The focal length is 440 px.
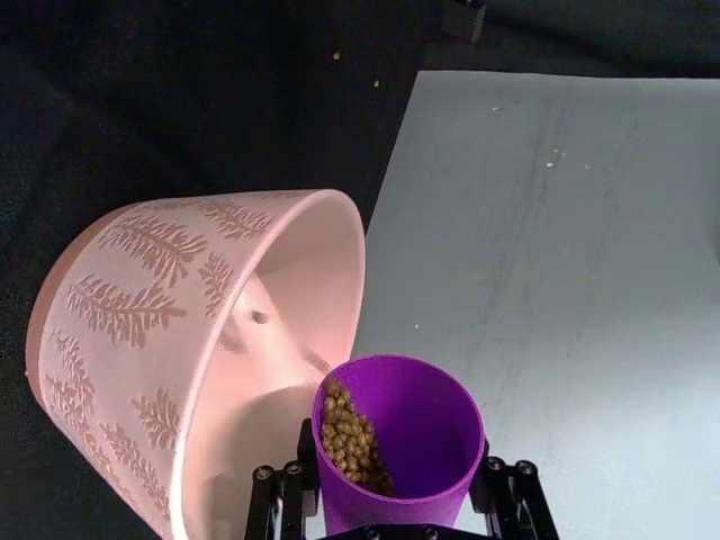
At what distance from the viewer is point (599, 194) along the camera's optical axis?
0.71m

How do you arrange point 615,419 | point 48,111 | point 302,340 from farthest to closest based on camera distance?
point 615,419 > point 302,340 > point 48,111

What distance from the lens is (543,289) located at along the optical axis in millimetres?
700

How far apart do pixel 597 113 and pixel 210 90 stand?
747mm

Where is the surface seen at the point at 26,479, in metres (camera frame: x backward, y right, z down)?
(-0.156, -0.118, 0.074)

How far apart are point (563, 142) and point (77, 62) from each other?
763mm

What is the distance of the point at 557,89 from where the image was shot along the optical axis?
767 mm

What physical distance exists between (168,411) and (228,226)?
51 millimetres

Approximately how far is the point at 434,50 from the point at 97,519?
0.74 m

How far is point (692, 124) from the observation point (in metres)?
0.71

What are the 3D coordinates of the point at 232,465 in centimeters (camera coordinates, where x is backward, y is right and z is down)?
(-18.8, -5.4, 8.3)

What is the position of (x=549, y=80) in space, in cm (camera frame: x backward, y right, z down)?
(-77.4, 33.5, -33.5)

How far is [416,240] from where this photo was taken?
2.509 ft

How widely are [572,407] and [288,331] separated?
58.4 cm

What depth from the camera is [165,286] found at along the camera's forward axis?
11.6cm

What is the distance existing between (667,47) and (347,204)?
73.0 centimetres

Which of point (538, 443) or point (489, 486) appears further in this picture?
point (538, 443)

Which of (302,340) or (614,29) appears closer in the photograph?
(302,340)

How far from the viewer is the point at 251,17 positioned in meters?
0.21

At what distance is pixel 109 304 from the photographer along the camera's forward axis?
0.403ft

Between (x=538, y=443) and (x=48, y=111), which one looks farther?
(x=538, y=443)

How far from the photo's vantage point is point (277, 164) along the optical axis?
0.26 m

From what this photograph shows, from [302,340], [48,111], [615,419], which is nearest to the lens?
[48,111]
